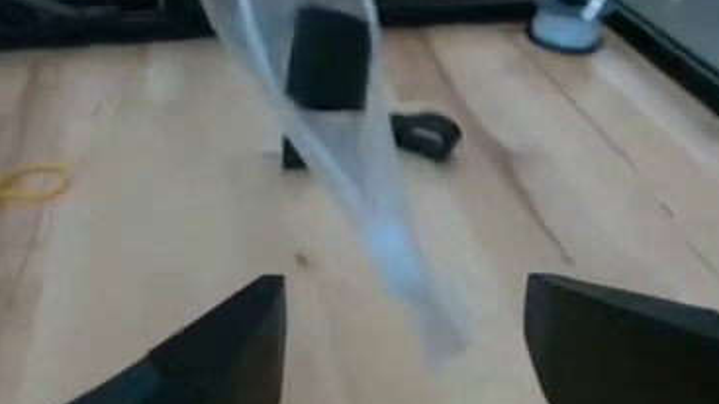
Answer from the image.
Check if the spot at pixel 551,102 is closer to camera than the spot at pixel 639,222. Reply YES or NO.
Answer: NO
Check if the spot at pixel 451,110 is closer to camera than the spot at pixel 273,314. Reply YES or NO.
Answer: NO
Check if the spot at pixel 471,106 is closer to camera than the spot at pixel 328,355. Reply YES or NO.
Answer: NO
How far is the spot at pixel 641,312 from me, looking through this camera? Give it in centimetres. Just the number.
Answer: 8.1
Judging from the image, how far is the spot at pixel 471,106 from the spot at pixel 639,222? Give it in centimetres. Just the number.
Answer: 14.5
